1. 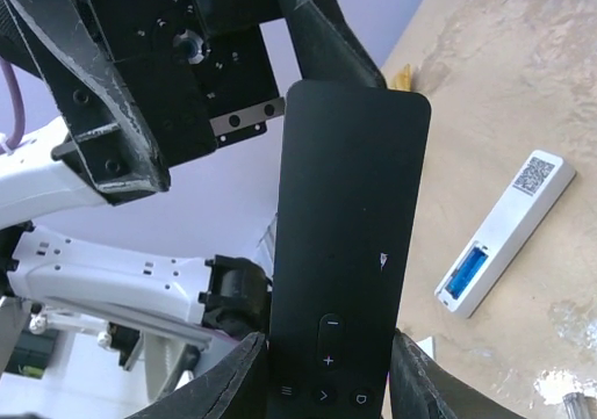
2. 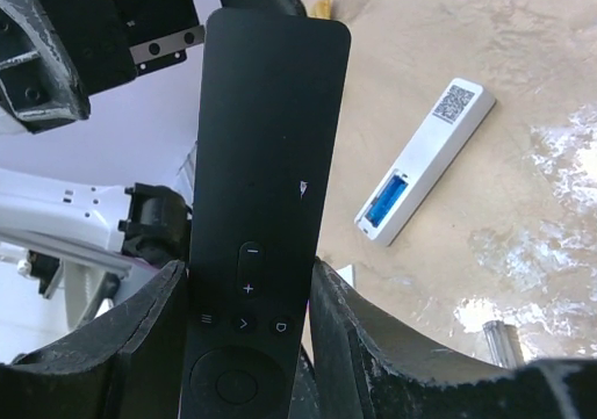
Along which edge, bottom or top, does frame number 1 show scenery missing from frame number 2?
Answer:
top
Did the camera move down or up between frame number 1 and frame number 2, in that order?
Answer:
down
